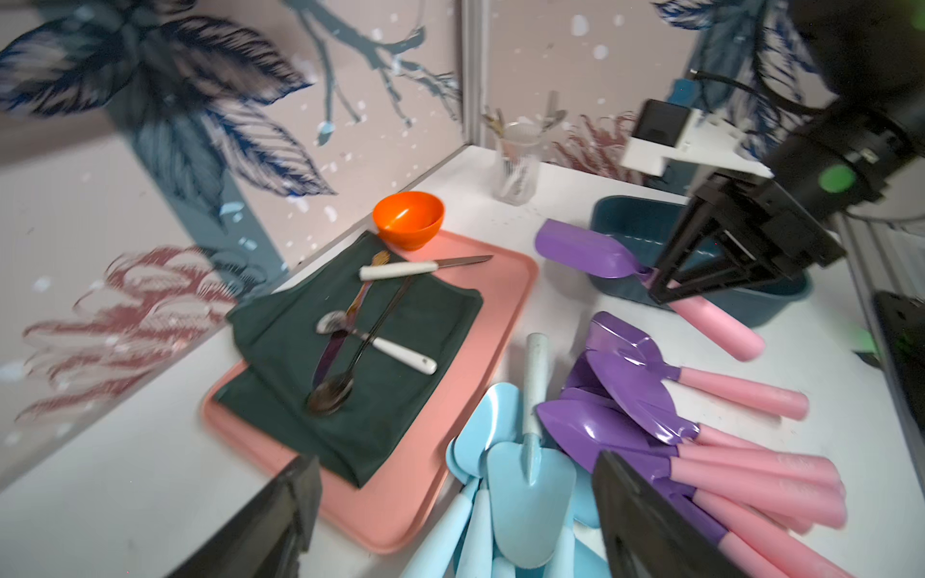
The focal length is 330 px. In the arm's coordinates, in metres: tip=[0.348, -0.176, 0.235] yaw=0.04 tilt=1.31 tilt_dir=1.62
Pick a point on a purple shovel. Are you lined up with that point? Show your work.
Purple shovel: at (614, 335)
Where the gripper would land if lowered straight down: below the picture
Error right in the picture ≈ 0.177 m
Error up in the picture ≈ 0.207 m
Picture right, in the arm's axes = (cos(yaw), sin(yaw)) = (cos(0.04), sin(0.04)) = (0.999, 0.040)
Picture up, in the arm's axes = (-sin(yaw), cos(yaw)) = (-0.040, 0.999)
Move = error right × picture right + error up × picture up = 0.177 × (0.999, 0.040) + 0.207 × (-0.040, 0.999) = (0.169, 0.214) m
Target = tip + move = (0.348, -0.176) + (0.169, 0.214) = (0.517, 0.038) m
Distance to move = √(0.169² + 0.214²) = 0.273 m
Lined up (within 0.02 m)? 0.273 ≥ 0.02, so no
